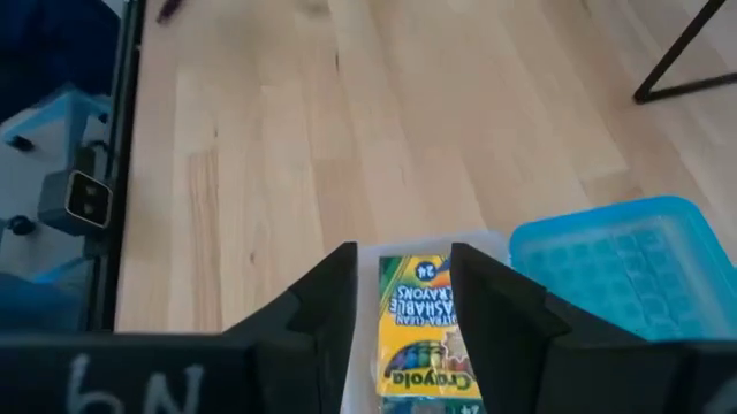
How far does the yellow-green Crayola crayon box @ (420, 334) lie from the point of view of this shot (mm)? 256
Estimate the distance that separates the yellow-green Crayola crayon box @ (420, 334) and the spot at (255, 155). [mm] 237
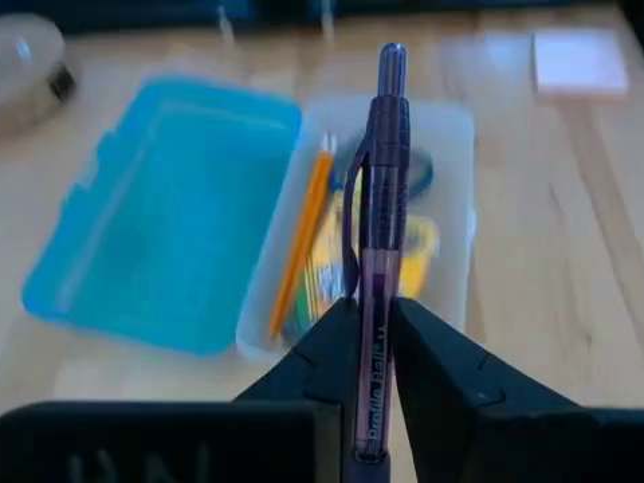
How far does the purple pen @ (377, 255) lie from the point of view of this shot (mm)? 100
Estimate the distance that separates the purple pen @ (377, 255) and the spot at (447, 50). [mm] 392
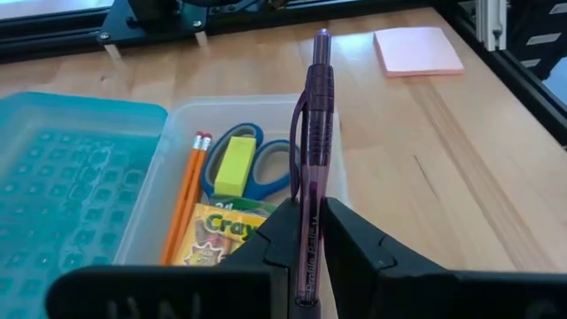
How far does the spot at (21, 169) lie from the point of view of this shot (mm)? 226
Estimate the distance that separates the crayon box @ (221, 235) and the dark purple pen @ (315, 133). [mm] 91
